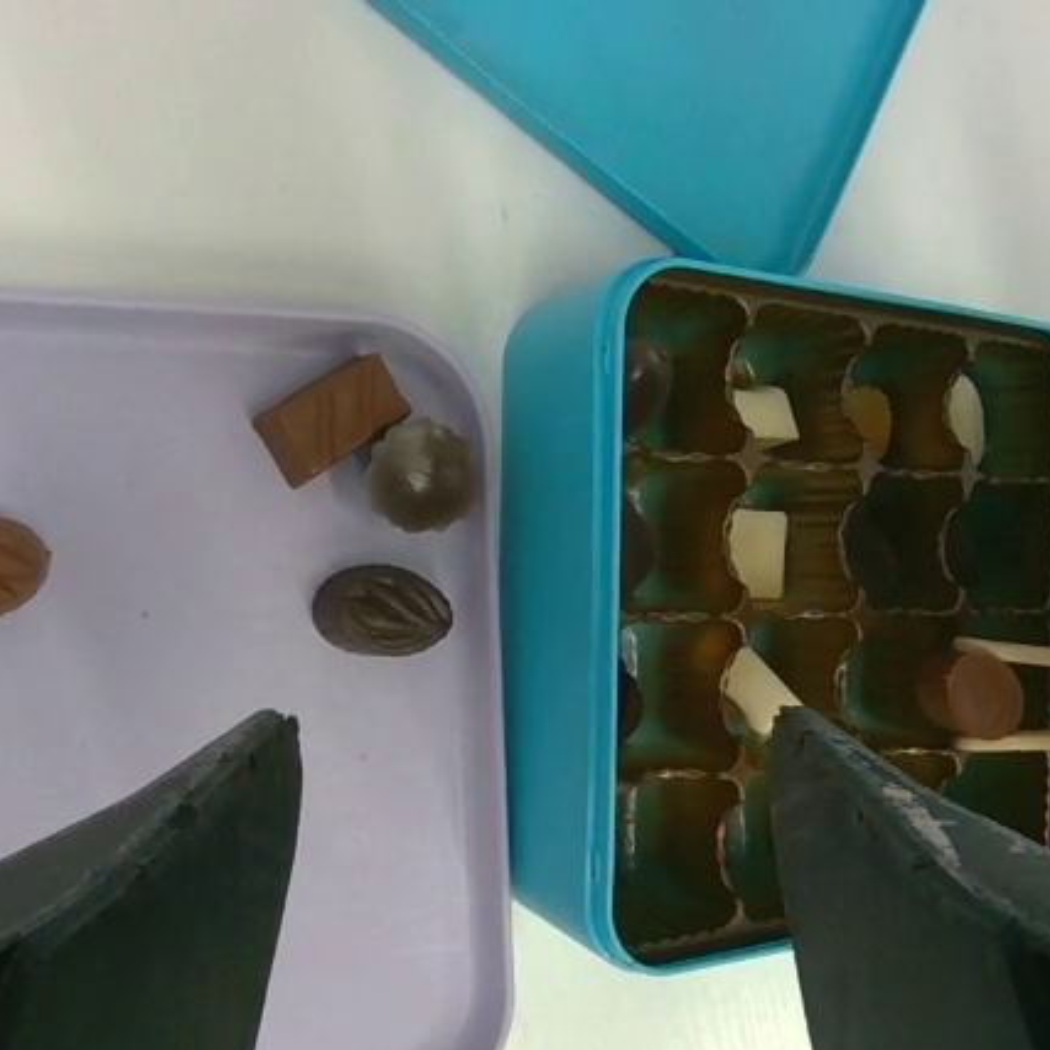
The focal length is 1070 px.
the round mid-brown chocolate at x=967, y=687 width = 30 mm
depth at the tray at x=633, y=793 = 286 mm
